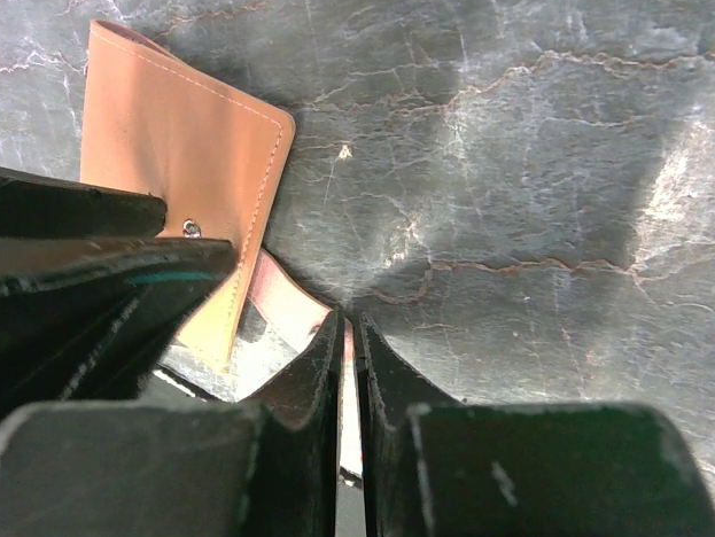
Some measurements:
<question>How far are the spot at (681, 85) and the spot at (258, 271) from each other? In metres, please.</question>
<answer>0.13 metres</answer>
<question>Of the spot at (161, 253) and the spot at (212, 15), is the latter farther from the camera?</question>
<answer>Yes</answer>
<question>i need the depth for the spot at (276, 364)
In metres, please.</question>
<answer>0.18 metres</answer>
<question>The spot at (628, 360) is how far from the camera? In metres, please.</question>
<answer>0.12 metres</answer>
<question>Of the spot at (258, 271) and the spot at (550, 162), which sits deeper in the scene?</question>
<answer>The spot at (258, 271)</answer>
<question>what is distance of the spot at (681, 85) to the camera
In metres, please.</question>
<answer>0.09 metres</answer>
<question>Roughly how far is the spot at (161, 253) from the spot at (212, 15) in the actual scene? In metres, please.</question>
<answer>0.08 metres</answer>
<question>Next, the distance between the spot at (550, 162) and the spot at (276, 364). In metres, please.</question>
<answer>0.12 metres</answer>
